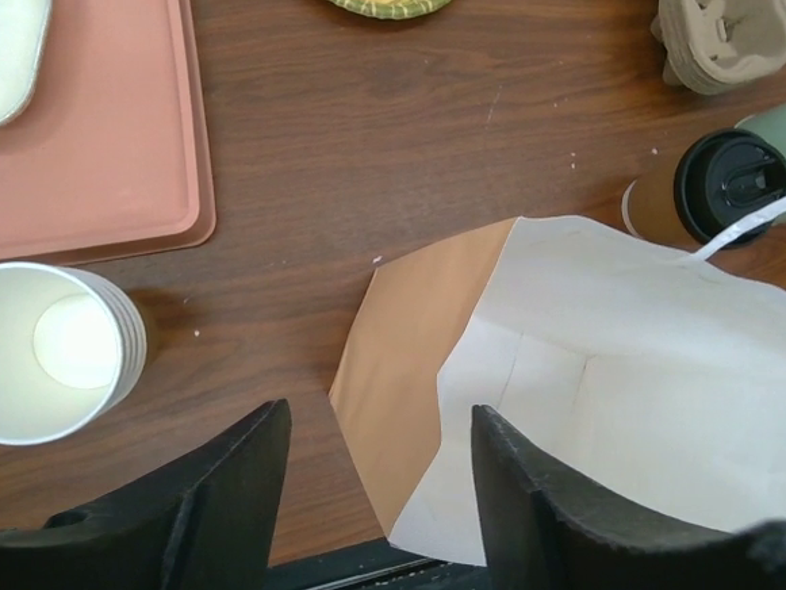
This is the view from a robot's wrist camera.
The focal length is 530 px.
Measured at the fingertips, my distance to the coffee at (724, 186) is 35.1 centimeters.
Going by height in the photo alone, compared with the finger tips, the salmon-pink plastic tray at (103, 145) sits higher.
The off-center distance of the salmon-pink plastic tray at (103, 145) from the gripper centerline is 20.4 centimeters left.
